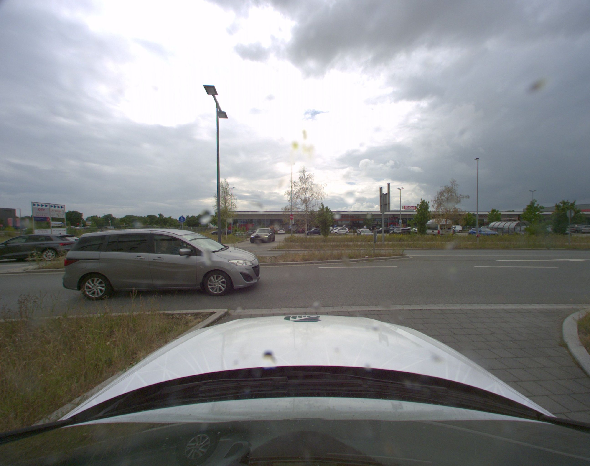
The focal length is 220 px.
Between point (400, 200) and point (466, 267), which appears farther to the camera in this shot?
point (400, 200)

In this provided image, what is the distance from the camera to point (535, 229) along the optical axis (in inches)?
861

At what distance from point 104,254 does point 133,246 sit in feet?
2.12

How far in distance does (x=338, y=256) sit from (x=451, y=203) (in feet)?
62.3

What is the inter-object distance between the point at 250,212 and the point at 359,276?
58856mm

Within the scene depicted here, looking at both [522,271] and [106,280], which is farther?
[522,271]

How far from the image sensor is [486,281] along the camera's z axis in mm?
6234

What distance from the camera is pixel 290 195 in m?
25.5

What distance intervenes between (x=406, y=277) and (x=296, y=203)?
18.9 m

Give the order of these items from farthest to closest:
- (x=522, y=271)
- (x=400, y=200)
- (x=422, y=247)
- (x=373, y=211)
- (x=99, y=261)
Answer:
1. (x=373, y=211)
2. (x=400, y=200)
3. (x=422, y=247)
4. (x=522, y=271)
5. (x=99, y=261)

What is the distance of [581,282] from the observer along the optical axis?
614cm

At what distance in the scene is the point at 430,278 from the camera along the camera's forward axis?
6624mm

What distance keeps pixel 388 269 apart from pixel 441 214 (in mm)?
19540

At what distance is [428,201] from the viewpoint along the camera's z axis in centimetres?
2790

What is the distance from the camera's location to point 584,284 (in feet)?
19.3

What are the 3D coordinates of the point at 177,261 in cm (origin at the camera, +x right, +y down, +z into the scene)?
(-284, 69, 517)

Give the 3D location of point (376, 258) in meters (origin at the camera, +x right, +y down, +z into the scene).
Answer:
(3.53, 1.22, 10.09)

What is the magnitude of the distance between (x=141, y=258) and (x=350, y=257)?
25.1ft

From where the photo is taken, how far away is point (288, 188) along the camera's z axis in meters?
25.2

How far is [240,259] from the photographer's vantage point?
18.8 ft

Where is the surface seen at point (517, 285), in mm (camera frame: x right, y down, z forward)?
(5818, 1407, 5869)

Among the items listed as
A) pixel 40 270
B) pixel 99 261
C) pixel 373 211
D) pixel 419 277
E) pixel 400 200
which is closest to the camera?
pixel 99 261

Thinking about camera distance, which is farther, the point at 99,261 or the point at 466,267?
the point at 466,267
